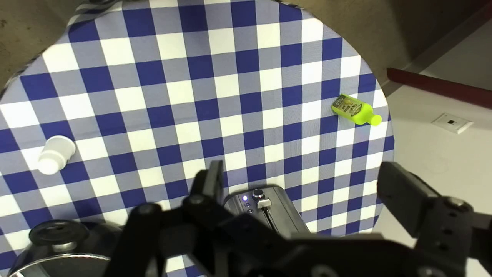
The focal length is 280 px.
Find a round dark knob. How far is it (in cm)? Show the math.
Pixel: (57, 232)
Edge pixels: (57, 219), (59, 244)
Span in pixels = √((59 − 57)² + (244 − 219)²) = 25 px
Real span ≈ 4.3 cm
Distance from the camera = focal length × real span / span in pixels = 280 × 4.3 / 25 = 48.2 cm
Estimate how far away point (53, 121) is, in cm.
48.5
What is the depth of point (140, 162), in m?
0.55
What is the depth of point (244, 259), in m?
0.09
